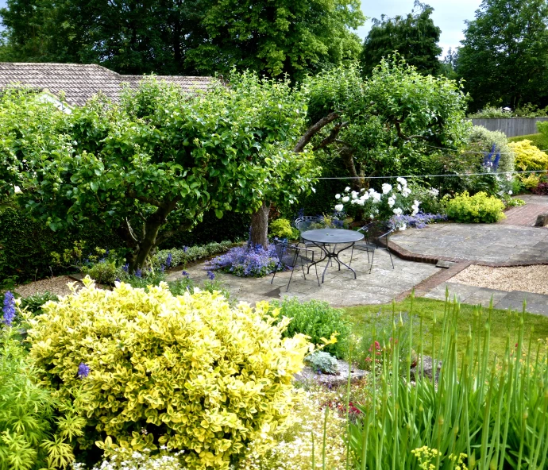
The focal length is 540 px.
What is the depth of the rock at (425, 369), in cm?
453.1
